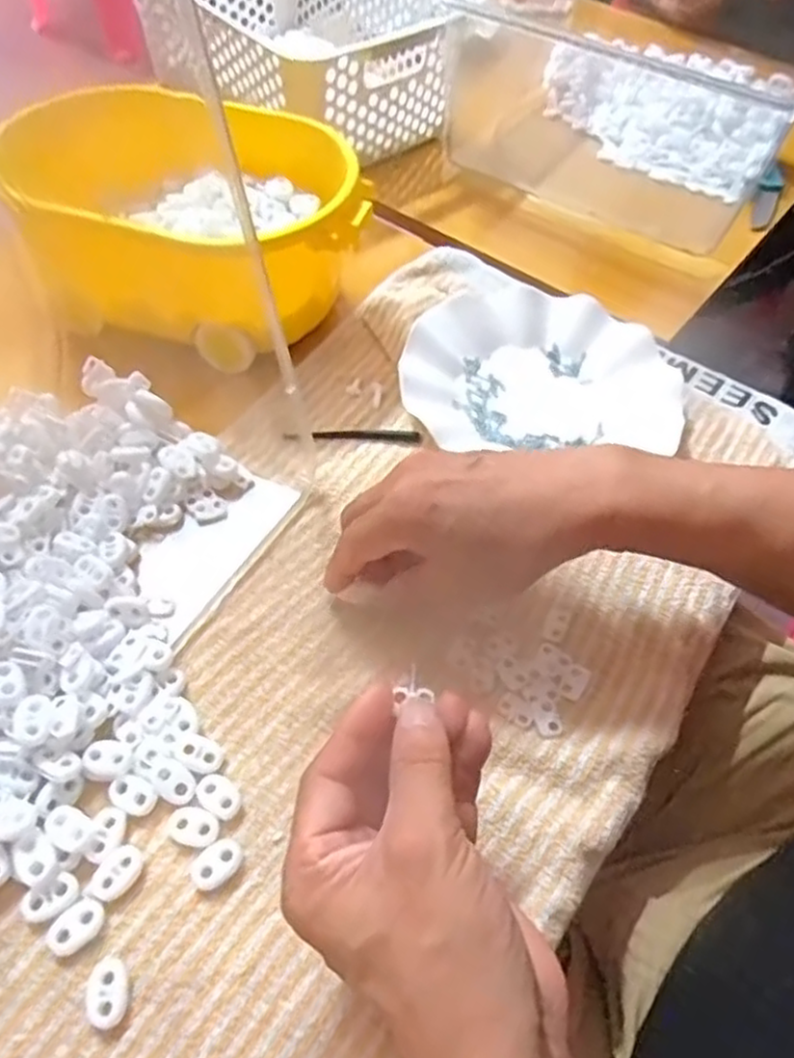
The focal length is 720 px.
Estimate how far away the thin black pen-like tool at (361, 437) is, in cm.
46.2
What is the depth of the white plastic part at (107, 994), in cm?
28.2
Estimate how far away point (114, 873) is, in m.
0.31
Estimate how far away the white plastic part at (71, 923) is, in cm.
29.6
